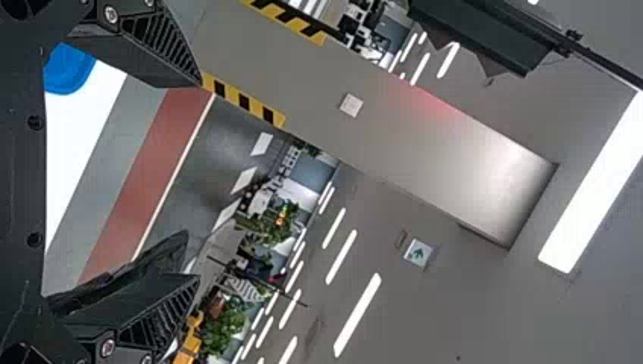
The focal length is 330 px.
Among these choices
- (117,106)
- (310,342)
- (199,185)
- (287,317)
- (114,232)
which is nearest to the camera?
(117,106)

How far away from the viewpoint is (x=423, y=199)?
2292 mm

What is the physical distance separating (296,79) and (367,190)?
185.89 inches

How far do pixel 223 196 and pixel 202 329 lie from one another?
410.0 centimetres

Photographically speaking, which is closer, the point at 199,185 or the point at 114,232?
the point at 114,232

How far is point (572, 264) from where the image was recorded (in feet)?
5.968

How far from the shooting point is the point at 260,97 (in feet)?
7.194

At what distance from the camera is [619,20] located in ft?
7.976

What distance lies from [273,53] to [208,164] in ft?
6.461

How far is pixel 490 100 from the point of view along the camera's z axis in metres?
3.716

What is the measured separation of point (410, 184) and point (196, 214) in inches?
121.41

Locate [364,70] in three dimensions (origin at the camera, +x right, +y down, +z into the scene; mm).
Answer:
(287, -742, 2213)

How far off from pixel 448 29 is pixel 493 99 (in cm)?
240.4

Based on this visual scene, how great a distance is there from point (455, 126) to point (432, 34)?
0.731m

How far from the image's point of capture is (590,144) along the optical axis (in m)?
2.127

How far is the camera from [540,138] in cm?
261.6

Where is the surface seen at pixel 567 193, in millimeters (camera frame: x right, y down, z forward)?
(1594, 85, 2111)

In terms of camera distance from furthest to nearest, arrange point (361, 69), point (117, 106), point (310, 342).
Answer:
1. point (310, 342)
2. point (361, 69)
3. point (117, 106)

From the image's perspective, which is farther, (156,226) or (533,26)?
(156,226)

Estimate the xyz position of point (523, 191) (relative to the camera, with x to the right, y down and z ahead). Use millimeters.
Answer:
(1429, 82, 2311)

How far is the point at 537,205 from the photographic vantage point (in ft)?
7.592

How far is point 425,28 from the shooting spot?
175.4 centimetres

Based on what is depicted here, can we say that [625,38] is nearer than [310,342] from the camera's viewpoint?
Yes
